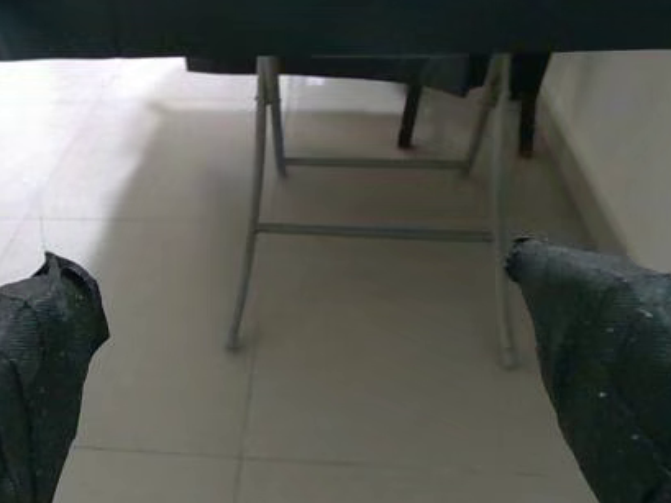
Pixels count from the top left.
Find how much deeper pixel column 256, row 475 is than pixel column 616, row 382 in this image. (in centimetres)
Looks like 86 cm.

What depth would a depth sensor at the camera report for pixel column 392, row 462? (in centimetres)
96 cm from the camera.

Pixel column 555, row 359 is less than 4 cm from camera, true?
no

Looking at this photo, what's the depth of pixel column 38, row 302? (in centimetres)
8 cm from the camera.

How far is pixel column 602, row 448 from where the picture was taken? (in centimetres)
The depth is 9 cm.

